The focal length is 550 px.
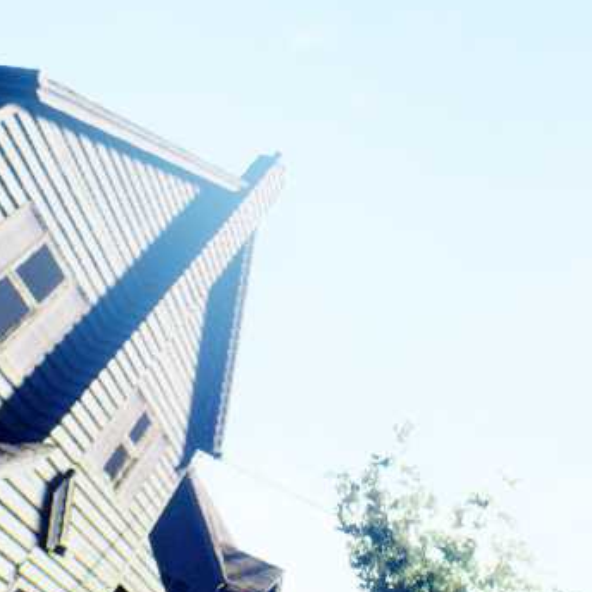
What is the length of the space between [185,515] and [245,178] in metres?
21.7

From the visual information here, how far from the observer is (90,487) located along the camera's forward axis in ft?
39.8

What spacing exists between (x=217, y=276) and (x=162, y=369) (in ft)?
7.79

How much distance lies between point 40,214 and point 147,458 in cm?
666

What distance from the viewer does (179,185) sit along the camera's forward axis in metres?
11.9

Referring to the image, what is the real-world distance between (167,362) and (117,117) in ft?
19.8

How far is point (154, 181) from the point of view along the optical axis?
1117 cm

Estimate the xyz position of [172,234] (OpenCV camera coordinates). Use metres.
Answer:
(-2.65, -1.43, 12.19)

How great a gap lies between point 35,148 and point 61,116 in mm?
684

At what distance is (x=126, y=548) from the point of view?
1387 centimetres

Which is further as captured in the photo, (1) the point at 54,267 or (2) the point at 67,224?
(1) the point at 54,267

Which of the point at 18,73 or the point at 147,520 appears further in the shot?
the point at 147,520

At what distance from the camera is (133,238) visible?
36.5 ft

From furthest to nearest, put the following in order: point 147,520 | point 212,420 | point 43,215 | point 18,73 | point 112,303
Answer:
1. point 212,420
2. point 147,520
3. point 112,303
4. point 43,215
5. point 18,73

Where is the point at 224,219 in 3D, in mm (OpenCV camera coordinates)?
(-1652, -1880, 12911)

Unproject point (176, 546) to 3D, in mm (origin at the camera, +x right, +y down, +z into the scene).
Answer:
(-5551, 11510, 29479)

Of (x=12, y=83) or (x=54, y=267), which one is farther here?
(x=54, y=267)

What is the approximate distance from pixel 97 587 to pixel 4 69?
10.6 meters

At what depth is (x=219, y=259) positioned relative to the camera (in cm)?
1297

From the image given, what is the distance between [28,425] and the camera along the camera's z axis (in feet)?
33.0

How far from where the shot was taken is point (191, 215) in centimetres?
1260

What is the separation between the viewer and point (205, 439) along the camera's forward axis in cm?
1579

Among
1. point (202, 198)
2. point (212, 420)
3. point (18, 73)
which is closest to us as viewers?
point (18, 73)
